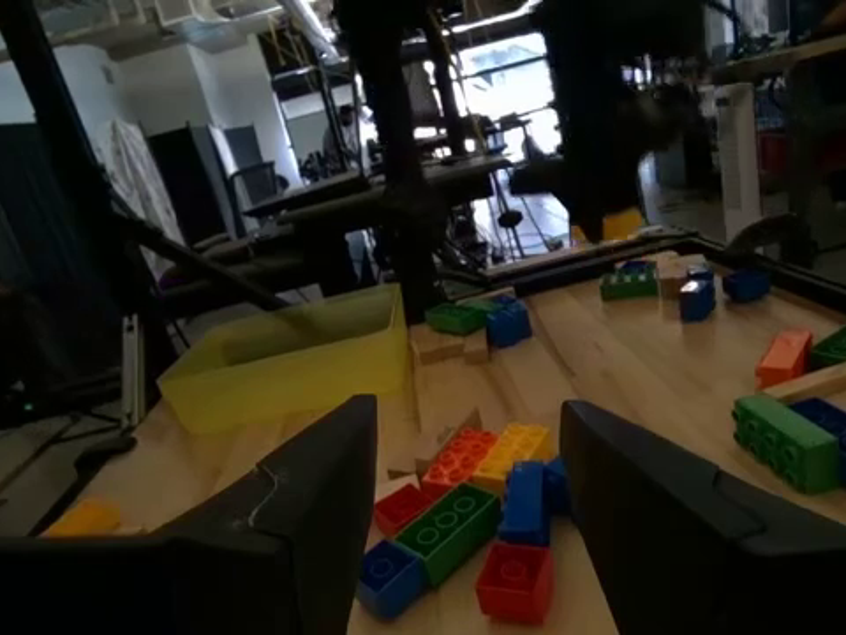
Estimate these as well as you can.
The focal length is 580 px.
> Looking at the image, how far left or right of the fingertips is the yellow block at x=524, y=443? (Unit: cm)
6.1 right
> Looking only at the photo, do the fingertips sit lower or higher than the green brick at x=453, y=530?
Higher
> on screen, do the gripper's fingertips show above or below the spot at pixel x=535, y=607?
Above
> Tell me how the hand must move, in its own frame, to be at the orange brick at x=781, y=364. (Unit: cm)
23.7 right, 11.0 down, 26.2 forward
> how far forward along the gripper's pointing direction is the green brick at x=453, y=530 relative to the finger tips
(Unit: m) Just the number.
0.172
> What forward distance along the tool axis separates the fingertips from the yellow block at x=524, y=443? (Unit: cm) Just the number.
25.1
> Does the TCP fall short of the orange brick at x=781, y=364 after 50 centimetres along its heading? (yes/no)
No
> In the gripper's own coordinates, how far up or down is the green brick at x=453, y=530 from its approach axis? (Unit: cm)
17.3 down
